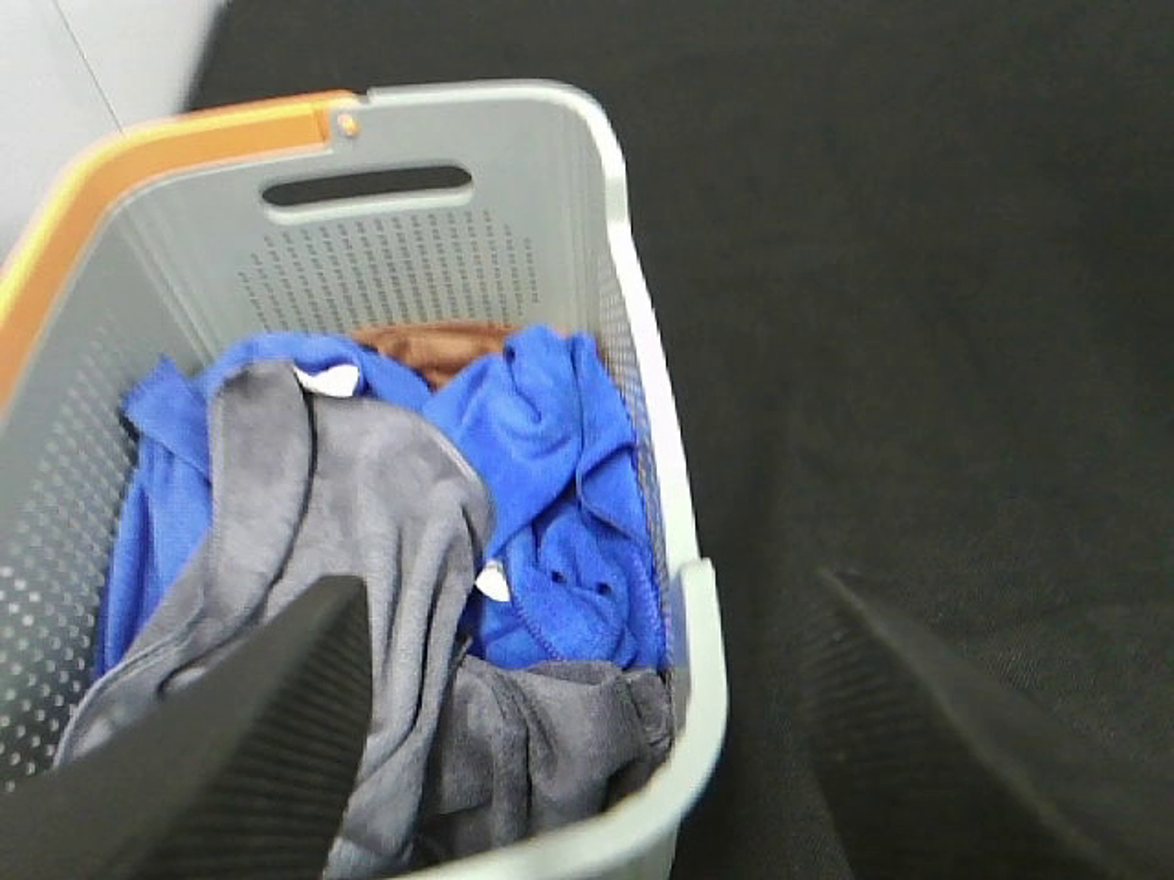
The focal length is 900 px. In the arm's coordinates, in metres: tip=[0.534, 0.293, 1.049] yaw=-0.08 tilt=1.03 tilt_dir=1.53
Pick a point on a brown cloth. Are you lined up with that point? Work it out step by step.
Brown cloth: at (437, 345)
Where the gripper would land, going straight down: (603, 860)
Gap right in the picture ≈ -0.101 m
Gap up in the picture ≈ 0.317 m
Picture right, in the arm's axes = (cos(yaw), sin(yaw)) = (cos(-0.08), sin(-0.08)) = (0.997, -0.080)
Picture up, in the arm's axes = (-sin(yaw), cos(yaw)) = (0.080, 0.997)
Move = gap right × picture right + gap up × picture up = -0.101 × (0.997, -0.080) + 0.317 × (0.080, 0.997) = (-0.075, 0.324) m
New position = tip + move = (0.534, 0.293) + (-0.075, 0.324) = (0.459, 0.617) m
Length of the move = √((-0.075)² + 0.324²) = 0.333 m
Lined up (within 0.02 m)? 0.333 ≥ 0.02, so no
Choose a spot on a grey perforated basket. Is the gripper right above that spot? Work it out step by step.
Grey perforated basket: at (646, 367)
Where the gripper would land, going straight down: (603, 860)
Gap right in the picture ≈ 0.019 m
Gap up in the picture ≈ 0.186 m
Picture right, in the arm's axes = (cos(yaw), sin(yaw)) = (cos(-0.08), sin(-0.08)) = (0.997, -0.080)
Picture up, in the arm's axes = (-sin(yaw), cos(yaw)) = (0.080, 0.997)
Move = gap right × picture right + gap up × picture up = 0.019 × (0.997, -0.080) + 0.186 × (0.080, 0.997) = (0.034, 0.184) m
New position = tip + move = (0.534, 0.293) + (0.034, 0.184) = (0.568, 0.477) m
Length of the move = √(0.034² + 0.184²) = 0.187 m
Lined up (within 0.02 m)? 0.187 ≥ 0.02, so no
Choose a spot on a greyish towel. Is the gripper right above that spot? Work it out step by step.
Greyish towel: at (367, 530)
Where the gripper would land, going straight down: (603, 860)
Gap right in the picture ≈ -0.106 m
Gap up in the picture ≈ 0.156 m
Picture right, in the arm's axes = (cos(yaw), sin(yaw)) = (cos(-0.08), sin(-0.08)) = (0.997, -0.080)
Picture up, in the arm's axes = (-sin(yaw), cos(yaw)) = (0.080, 0.997)
Move = gap right × picture right + gap up × picture up = -0.106 × (0.997, -0.080) + 0.156 × (0.080, 0.997) = (-0.093, 0.164) m
New position = tip + move = (0.534, 0.293) + (-0.093, 0.164) = (0.441, 0.457) m
Length of the move = √((-0.093)² + 0.164²) = 0.189 m
Lined up (within 0.02 m)? 0.189 ≥ 0.02, so no
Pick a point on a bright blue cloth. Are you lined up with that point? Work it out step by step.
Bright blue cloth: at (549, 479)
Where the gripper would land, going straight down: (603, 860)
Gap right in the picture ≈ -0.027 m
Gap up in the picture ≈ 0.193 m
Picture right, in the arm's axes = (cos(yaw), sin(yaw)) = (cos(-0.08), sin(-0.08)) = (0.997, -0.080)
Picture up, in the arm's axes = (-sin(yaw), cos(yaw)) = (0.080, 0.997)
Move = gap right × picture right + gap up × picture up = -0.027 × (0.997, -0.080) + 0.193 × (0.080, 0.997) = (-0.011, 0.195) m
New position = tip + move = (0.534, 0.293) + (-0.011, 0.195) = (0.523, 0.488) m
Length of the move = √((-0.011)² + 0.195²) = 0.195 m
Lined up (within 0.02 m)? 0.195 ≥ 0.02, so no
